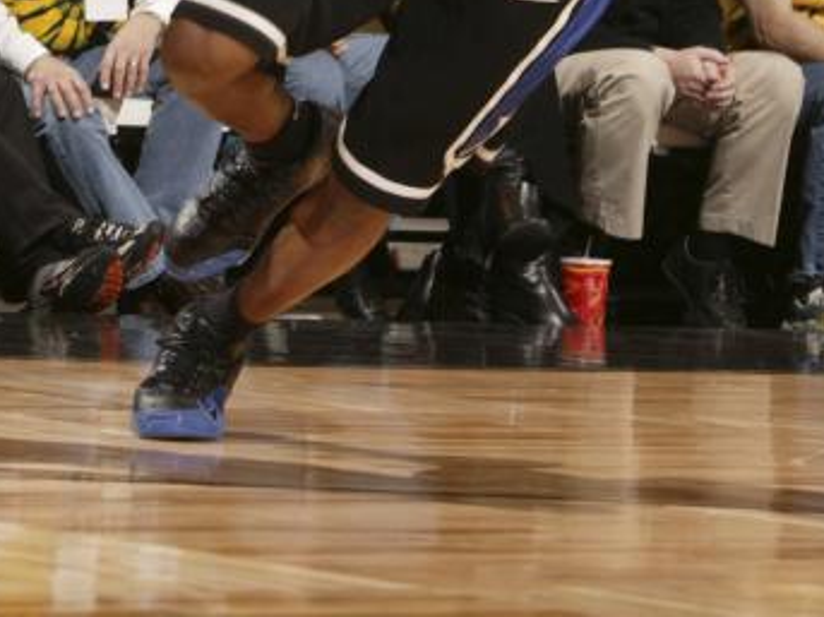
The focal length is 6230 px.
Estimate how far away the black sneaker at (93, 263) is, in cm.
1593.0
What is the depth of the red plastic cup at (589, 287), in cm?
1782.8
